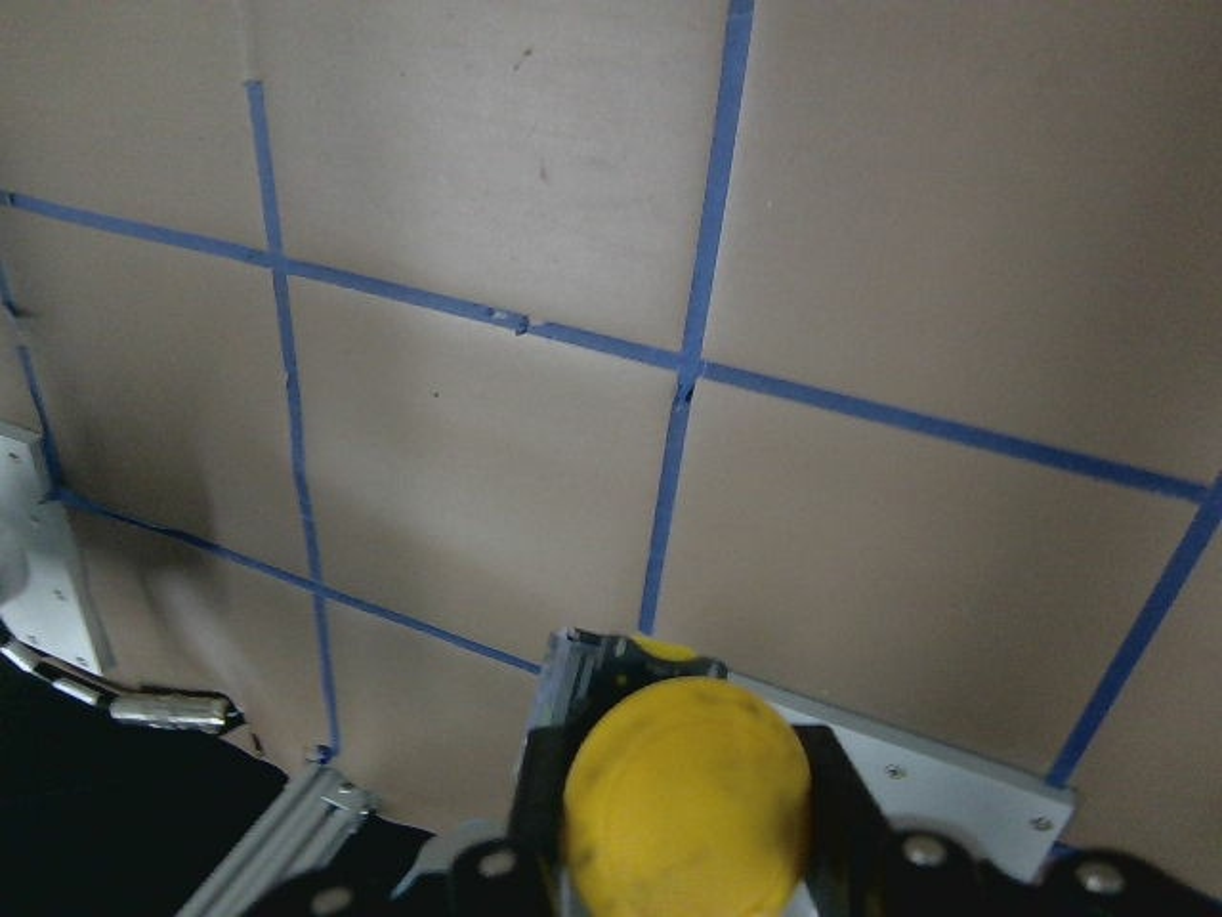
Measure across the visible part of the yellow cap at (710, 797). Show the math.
Actual size ≈ 3.7 cm
Endpoints: (566, 797), (808, 797)
Apparent size = 808 − 566 = 242 px
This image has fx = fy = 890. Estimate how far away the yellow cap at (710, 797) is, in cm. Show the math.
Distance from the camera = focal length × actual size ÷ apparent size = 890 × 3.7 ÷ 242 = 13.6 cm
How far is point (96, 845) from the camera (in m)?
0.789
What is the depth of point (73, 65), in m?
0.491
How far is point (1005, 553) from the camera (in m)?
0.428
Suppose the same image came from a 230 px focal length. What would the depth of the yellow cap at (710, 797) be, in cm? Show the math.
Distance from the camera = focal length × actual size ÷ apparent size = 230 × 3.7 ÷ 242 = 3.5 cm
